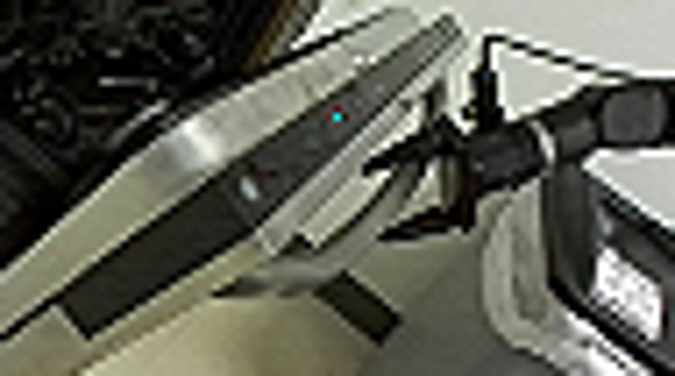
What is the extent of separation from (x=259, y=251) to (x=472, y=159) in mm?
335

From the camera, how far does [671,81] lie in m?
0.63

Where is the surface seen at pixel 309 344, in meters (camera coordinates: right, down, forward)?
(-0.068, 0.367, 1.497)

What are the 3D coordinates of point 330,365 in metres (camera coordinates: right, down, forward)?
(-0.018, 0.414, 1.486)

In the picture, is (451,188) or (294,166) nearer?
(294,166)

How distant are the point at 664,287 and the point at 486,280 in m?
0.24

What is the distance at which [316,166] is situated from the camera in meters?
0.37

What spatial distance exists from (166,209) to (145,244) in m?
0.02

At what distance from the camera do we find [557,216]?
3.295 ft

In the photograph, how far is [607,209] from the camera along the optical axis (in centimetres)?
123.6

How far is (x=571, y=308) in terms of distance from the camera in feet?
2.78

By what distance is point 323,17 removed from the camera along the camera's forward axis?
909 millimetres

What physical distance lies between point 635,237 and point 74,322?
109.4 centimetres

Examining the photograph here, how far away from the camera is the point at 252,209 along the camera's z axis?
0.31 m

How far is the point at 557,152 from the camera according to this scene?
2.063 feet

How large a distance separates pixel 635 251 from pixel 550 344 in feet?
1.27

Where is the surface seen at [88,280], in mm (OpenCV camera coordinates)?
(-132, 49, 328)

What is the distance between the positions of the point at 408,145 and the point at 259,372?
88.3 centimetres

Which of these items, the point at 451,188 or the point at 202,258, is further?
the point at 451,188

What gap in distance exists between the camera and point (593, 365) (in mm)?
834
